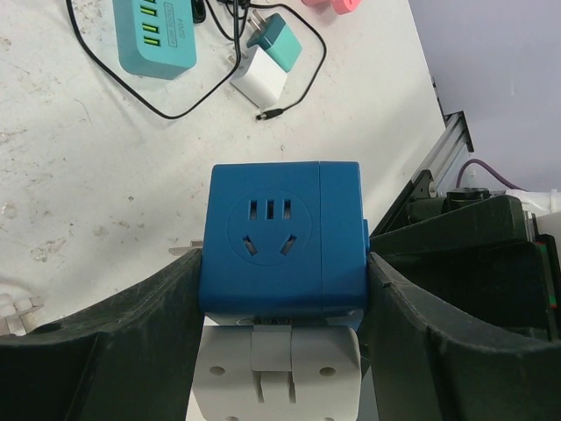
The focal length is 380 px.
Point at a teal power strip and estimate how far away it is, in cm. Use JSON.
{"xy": [153, 22], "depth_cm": 27.5}
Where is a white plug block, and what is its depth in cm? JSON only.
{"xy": [259, 78], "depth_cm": 35.3}
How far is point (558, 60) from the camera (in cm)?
62.2
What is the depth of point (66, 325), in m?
0.078
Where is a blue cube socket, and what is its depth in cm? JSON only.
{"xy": [285, 230], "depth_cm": 13.5}
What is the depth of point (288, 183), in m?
0.144
